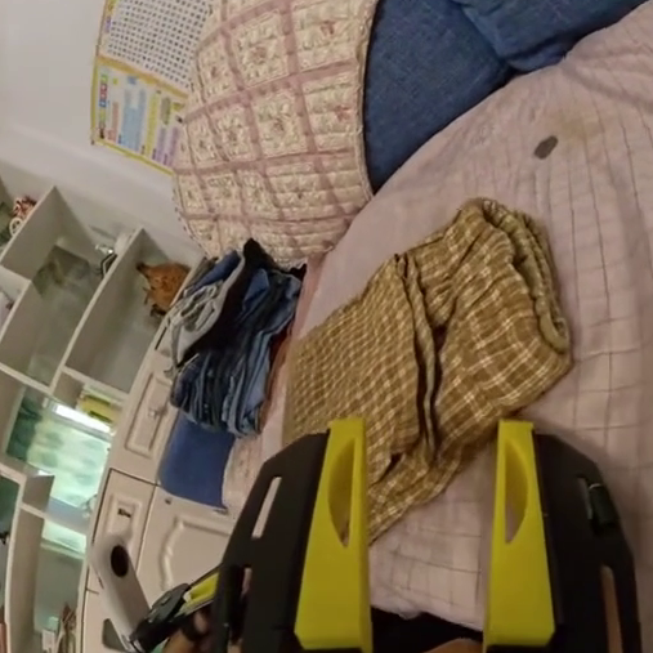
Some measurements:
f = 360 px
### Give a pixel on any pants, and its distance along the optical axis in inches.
(442,339), 8.3 inches

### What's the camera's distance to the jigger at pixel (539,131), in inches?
Not visible

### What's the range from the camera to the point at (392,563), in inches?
7.9

